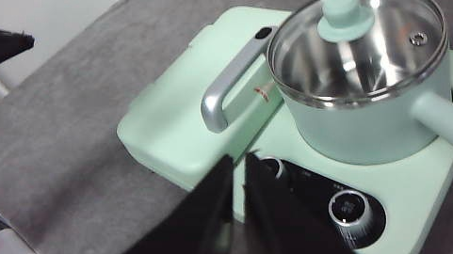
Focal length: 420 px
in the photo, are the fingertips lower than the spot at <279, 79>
yes
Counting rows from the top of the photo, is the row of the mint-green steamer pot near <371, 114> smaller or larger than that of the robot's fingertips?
smaller
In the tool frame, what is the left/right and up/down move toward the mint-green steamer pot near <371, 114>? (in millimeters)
right: 107 millimeters, down: 87 millimeters
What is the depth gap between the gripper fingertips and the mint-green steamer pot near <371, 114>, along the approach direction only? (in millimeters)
approx. 200 millimeters
